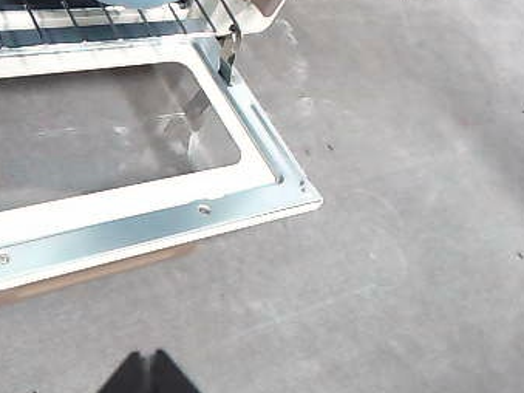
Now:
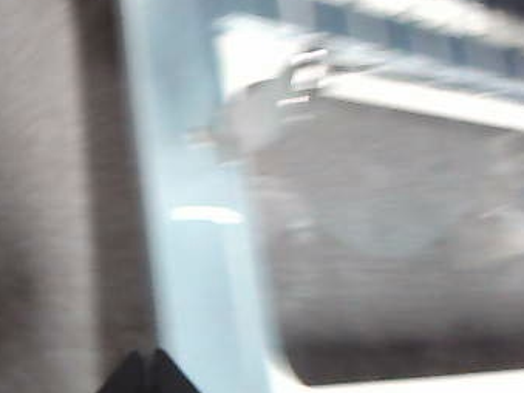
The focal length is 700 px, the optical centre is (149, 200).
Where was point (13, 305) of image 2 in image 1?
out of view
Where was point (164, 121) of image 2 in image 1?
out of view
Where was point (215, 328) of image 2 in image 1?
out of view
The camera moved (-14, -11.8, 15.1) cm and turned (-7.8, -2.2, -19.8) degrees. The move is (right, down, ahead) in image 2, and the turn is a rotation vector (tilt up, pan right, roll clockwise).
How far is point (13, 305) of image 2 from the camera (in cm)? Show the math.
Match in image 1: out of view, so can't triangulate
Depth by eye ≈ 19.2 cm
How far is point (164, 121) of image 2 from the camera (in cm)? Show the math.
Match in image 1: out of view, so can't triangulate
Depth by eye ≈ 18.6 cm
